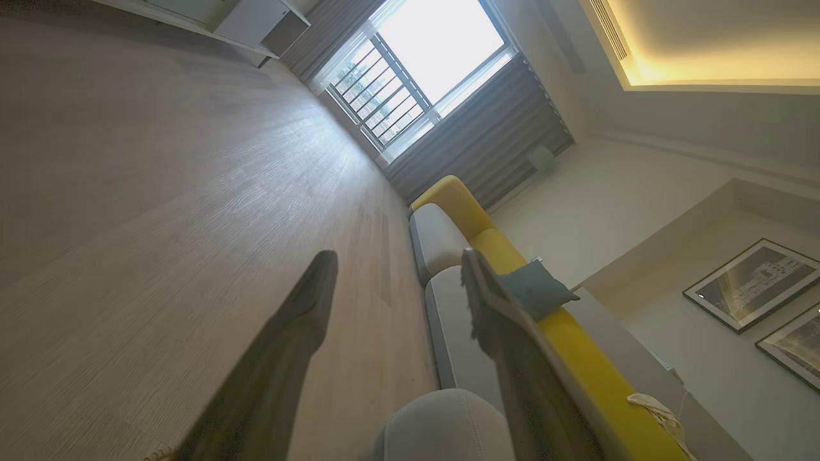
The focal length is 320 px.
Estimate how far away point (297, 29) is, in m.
2.110
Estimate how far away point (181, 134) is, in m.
1.054
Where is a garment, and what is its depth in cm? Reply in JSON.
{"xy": [664, 417], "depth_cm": 130.5}
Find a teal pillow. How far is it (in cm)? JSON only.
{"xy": [539, 292], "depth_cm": 197.2}
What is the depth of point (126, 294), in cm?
58.7
